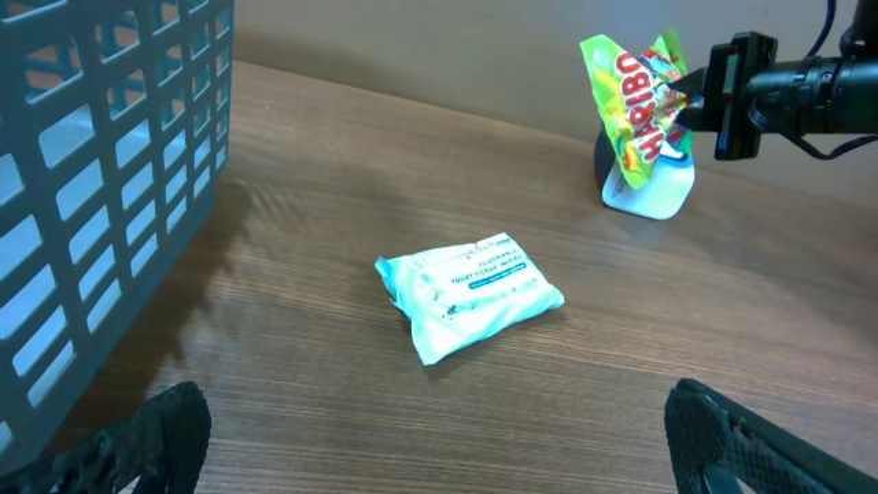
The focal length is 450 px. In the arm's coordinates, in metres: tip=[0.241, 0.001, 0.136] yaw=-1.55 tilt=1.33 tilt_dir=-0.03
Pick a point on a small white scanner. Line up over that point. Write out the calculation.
Small white scanner: pixel (646, 192)
Spot straight below the gripper: below the picture
Error right in the picture ≈ 0.248 m
Error up in the picture ≈ 0.347 m
Picture right, in the arm's axes = (cos(yaw), sin(yaw)) = (cos(-1.55), sin(-1.55)) = (0.021, -1.000)
Picture up, in the arm's axes = (-sin(yaw), cos(yaw)) = (1.000, 0.021)
Move = error right · picture right + error up · picture up = 0.248 · (0.021, -1.000) + 0.347 · (1.000, 0.021) = (0.352, -0.241) m
Goal = tip + move = (0.241, 0.001) + (0.352, -0.241) = (0.593, -0.240) m
Length of the move = √(0.352² + (-0.241)²) = 0.427 m
Lined up already (within 0.02 m)? 0.427 ≥ 0.02, so no
